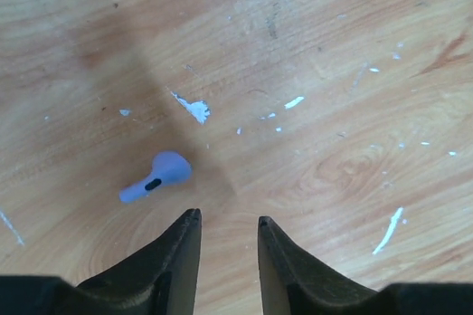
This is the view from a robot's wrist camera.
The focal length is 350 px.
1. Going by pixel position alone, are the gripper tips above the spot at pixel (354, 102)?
no
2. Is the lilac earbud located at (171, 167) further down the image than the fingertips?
no
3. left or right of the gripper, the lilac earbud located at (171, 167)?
left
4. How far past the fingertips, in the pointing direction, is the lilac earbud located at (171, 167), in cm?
1.4 cm
